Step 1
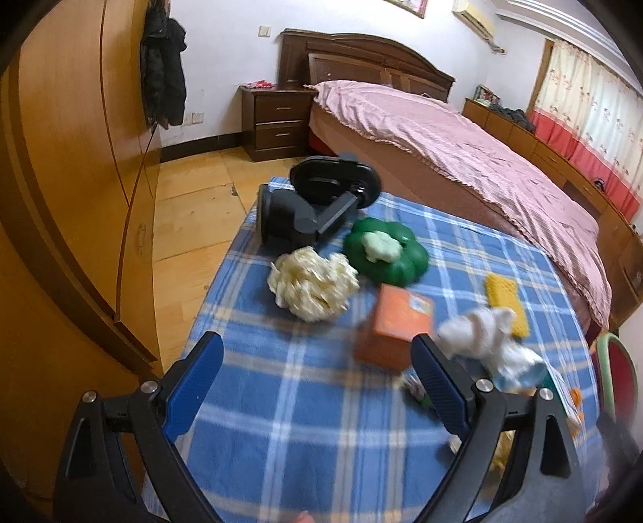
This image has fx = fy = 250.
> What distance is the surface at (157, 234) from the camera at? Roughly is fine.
101 centimetres
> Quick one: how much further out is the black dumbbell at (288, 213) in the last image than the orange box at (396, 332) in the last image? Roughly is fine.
7 centimetres
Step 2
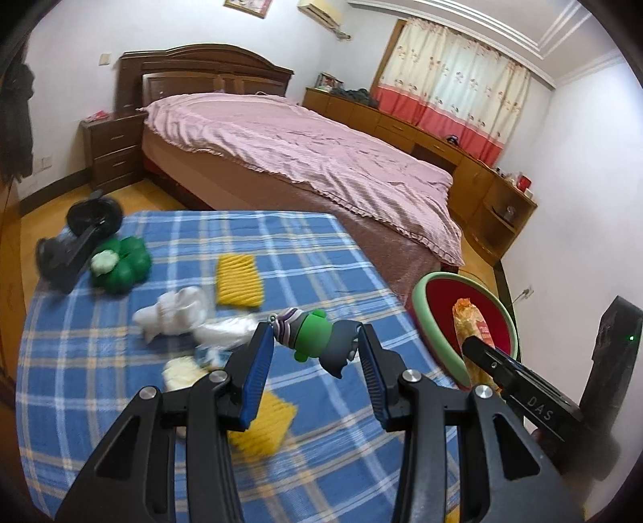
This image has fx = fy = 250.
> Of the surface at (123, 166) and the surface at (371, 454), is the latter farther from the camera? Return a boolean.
false
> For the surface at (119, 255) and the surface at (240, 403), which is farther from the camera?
the surface at (119, 255)
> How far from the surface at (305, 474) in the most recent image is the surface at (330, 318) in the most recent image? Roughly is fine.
20 centimetres
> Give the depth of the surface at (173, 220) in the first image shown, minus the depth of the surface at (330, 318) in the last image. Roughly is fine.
77 centimetres
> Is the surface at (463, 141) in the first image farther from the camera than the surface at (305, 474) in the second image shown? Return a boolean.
true
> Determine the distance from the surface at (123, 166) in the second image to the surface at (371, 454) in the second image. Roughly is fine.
190 centimetres
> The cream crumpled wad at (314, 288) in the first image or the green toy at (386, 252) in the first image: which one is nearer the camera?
the cream crumpled wad
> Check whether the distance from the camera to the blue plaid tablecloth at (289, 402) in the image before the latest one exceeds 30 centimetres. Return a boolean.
false
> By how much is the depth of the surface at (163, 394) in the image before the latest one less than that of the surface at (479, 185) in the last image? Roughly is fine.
223 centimetres
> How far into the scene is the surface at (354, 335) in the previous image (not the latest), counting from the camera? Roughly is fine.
20 centimetres
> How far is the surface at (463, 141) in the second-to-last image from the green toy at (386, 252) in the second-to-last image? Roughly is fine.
143 centimetres
